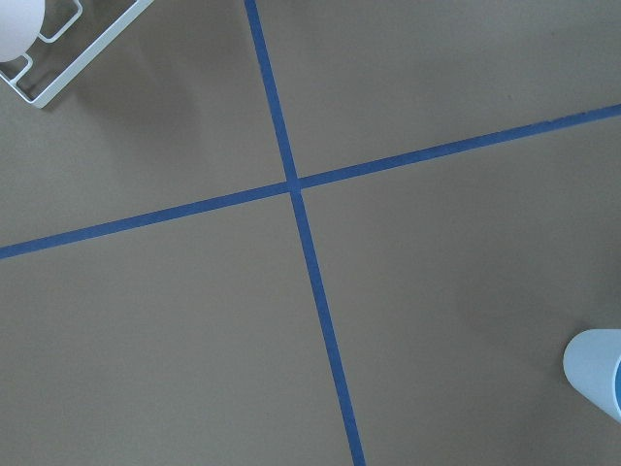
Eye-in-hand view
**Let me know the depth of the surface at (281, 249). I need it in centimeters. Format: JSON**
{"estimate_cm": 39.5}

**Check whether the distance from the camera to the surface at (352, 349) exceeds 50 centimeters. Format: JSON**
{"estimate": false}

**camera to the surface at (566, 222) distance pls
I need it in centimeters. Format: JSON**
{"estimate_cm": 39.4}

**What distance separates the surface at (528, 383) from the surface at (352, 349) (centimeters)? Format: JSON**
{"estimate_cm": 15.4}

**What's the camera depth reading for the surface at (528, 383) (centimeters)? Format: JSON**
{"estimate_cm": 38.8}

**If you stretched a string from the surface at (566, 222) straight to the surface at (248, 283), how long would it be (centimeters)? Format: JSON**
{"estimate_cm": 28.2}

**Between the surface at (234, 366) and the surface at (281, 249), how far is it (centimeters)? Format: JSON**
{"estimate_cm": 10.9}

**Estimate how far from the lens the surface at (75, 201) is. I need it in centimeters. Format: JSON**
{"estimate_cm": 39.9}

